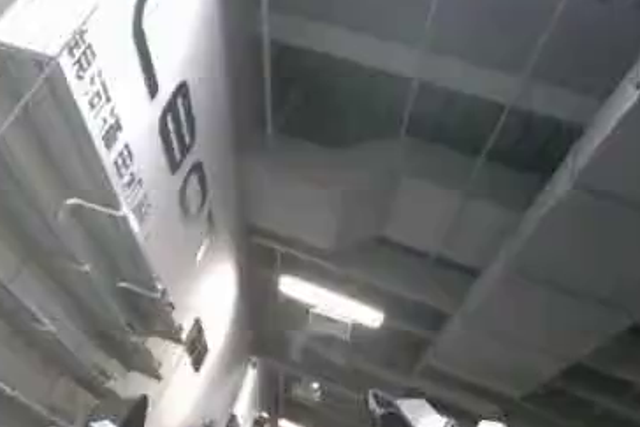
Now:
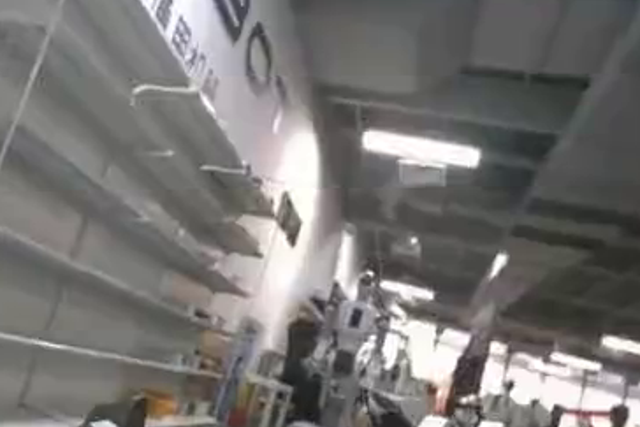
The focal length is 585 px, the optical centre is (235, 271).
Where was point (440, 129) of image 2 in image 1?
[350, 287]
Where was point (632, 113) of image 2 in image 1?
[513, 307]
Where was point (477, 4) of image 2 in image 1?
[393, 187]
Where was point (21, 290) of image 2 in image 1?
out of view
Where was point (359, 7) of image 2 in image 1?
[292, 167]
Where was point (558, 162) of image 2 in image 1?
[449, 337]
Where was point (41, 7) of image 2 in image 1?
out of view
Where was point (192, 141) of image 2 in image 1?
[113, 258]
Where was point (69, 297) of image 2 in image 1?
out of view
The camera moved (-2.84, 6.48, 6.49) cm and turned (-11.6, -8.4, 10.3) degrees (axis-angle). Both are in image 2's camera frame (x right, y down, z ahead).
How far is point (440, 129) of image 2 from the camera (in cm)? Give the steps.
Match in image 1: (350, 287)
Lens distortion: small
With the camera's turn undone = (350, 287) rotated by (11.6, 8.4, -10.3) degrees = (435, 136)
Parallax in y = 136 − 129 = 7 px, too small to triangulate
Depth ≈ 613.0 cm
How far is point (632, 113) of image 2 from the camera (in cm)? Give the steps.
Match in image 1: (513, 307)
Lens distortion: small
With the camera's turn undone = (513, 307) rotated by (11.6, 8.4, -10.3) degrees = (624, 122)
Parallax in y = 122 − 113 = 9 px, too small to triangulate
Depth ≈ 410.7 cm
